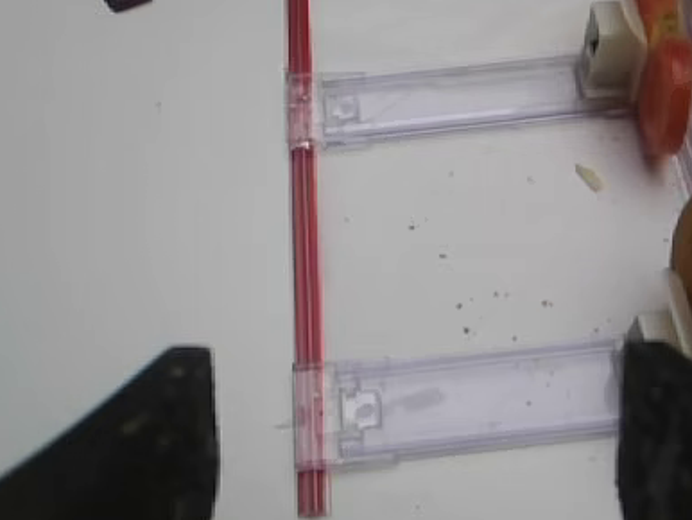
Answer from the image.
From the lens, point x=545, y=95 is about 38.7 cm away.
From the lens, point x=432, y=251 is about 36.0 cm away.
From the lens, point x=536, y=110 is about 38.4 cm away.
